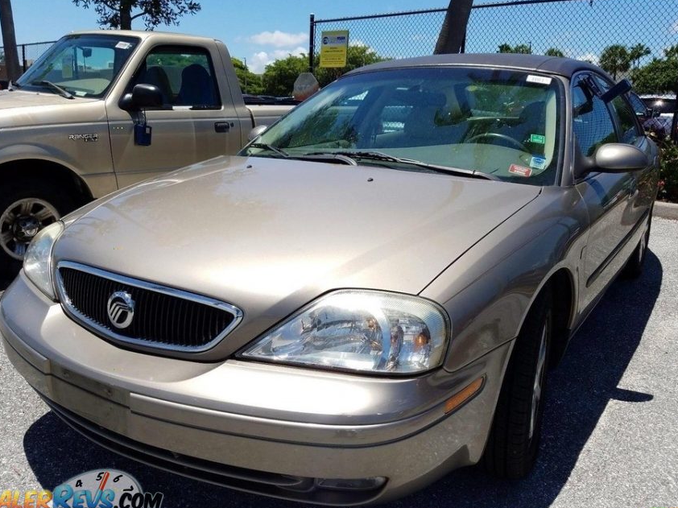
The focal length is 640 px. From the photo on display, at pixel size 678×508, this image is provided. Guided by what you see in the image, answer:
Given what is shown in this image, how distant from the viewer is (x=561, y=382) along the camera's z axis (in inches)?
128

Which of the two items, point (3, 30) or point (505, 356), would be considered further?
point (3, 30)

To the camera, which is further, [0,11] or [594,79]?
[0,11]

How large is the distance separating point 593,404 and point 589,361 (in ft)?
1.69

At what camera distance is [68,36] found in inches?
212

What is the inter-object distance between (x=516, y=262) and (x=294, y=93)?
5.76 meters

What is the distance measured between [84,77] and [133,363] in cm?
379

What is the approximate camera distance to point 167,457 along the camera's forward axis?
6.13 feet

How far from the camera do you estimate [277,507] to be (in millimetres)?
2200

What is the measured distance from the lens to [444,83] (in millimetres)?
3167

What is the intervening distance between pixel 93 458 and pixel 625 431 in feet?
7.25

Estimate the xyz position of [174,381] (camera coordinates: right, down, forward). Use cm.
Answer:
(-46, 35, 177)

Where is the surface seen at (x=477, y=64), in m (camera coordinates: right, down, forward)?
(0.70, -0.96, 3.25)

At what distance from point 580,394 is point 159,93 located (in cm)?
341

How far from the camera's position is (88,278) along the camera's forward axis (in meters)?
2.10

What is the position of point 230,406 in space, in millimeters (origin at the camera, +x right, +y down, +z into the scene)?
(-286, 401, 1683)

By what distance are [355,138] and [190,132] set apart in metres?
2.33

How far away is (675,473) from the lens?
2.47 m

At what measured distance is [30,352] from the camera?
6.85 ft

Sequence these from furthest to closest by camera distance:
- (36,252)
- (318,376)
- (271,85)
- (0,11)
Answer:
(271,85) > (0,11) > (36,252) > (318,376)

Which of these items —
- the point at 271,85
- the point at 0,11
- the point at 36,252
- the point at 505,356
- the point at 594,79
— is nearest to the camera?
the point at 505,356

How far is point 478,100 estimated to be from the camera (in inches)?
119

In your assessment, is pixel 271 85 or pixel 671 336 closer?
pixel 671 336
